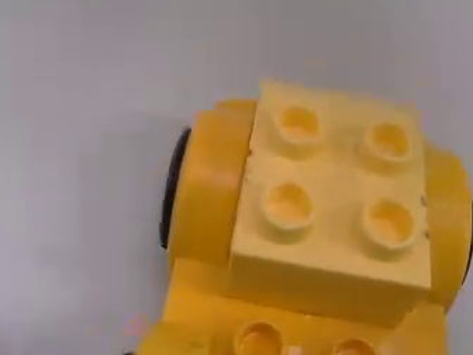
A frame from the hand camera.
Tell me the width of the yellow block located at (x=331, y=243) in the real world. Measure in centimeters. About 3.0 cm across.
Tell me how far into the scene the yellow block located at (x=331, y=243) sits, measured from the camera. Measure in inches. Its depth is about 3.4 in.
